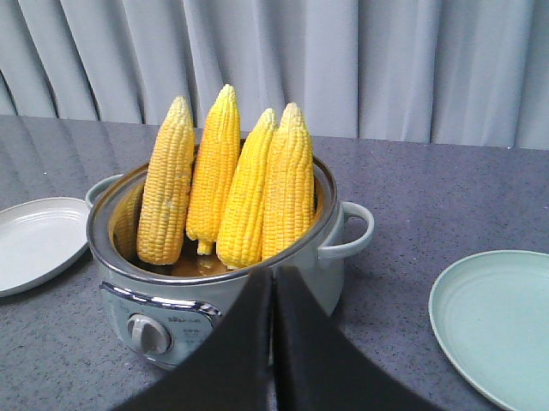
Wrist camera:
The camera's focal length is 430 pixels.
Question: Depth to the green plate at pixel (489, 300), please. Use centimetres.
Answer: Approximately 43.8 centimetres

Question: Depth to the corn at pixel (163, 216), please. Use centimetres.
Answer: Approximately 44.3 centimetres

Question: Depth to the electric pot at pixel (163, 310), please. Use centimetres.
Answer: Approximately 32.8 centimetres

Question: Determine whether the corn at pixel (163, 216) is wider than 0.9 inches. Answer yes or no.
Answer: Yes

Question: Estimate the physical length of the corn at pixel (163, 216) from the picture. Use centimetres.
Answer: Approximately 18.0 centimetres

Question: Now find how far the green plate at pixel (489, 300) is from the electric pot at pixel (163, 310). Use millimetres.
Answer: Approximately 324 millimetres

